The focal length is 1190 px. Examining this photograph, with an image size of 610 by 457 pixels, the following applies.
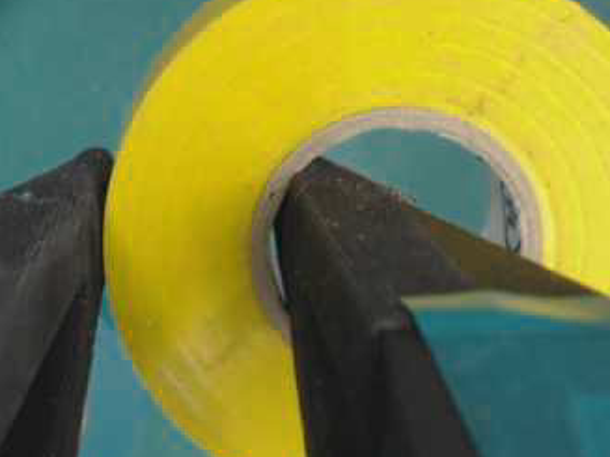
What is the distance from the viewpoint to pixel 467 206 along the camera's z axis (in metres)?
0.341

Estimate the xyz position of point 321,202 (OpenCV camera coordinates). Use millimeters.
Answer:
(2, -3, 132)

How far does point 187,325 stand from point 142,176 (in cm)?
2.0

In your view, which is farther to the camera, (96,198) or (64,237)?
(96,198)

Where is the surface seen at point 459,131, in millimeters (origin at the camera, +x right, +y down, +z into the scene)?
(18, -11, 140)

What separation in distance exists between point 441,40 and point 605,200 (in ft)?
0.090

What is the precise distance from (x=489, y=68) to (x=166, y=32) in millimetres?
190

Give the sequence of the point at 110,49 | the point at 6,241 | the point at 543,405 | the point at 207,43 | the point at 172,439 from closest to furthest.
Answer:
the point at 543,405 < the point at 6,241 < the point at 207,43 < the point at 110,49 < the point at 172,439

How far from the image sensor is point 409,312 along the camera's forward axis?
0.318ft

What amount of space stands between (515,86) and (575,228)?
0.74 inches

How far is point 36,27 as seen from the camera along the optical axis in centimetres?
31.0

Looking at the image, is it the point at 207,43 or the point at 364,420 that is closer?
the point at 364,420

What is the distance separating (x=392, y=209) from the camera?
0.428 ft

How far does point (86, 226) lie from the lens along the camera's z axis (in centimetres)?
13.5

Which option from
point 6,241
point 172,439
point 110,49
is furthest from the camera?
point 172,439

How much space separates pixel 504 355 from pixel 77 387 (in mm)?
63

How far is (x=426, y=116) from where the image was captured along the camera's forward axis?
140 mm

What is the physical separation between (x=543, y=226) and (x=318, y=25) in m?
0.036

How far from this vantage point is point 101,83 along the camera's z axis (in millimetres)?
317

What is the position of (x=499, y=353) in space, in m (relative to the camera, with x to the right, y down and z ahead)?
(0.015, 0.009, 0.093)

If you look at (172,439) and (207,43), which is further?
(172,439)

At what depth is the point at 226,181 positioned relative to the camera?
0.142 metres

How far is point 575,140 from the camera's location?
0.140 m
